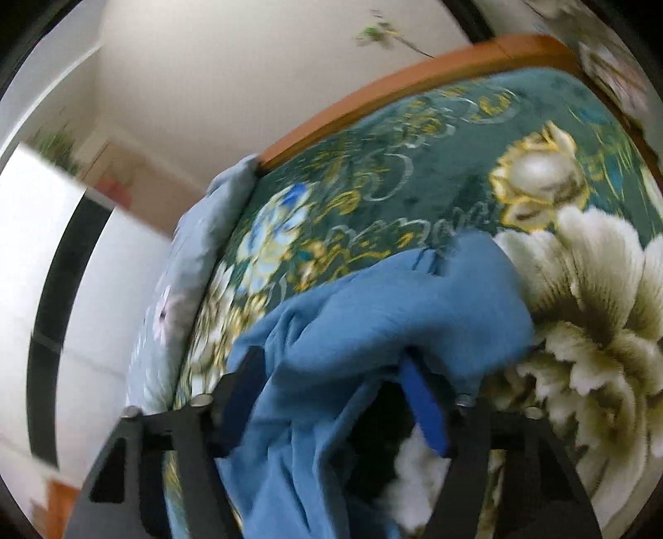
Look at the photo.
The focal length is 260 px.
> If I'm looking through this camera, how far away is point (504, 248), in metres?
about 0.137 metres
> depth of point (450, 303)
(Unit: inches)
about 3.6 inches
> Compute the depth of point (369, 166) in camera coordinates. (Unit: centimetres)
about 27.1 centimetres
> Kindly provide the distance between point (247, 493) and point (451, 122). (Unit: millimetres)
about 413 millimetres
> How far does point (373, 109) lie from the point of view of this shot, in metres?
about 0.342 metres
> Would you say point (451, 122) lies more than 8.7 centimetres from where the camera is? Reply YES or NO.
YES
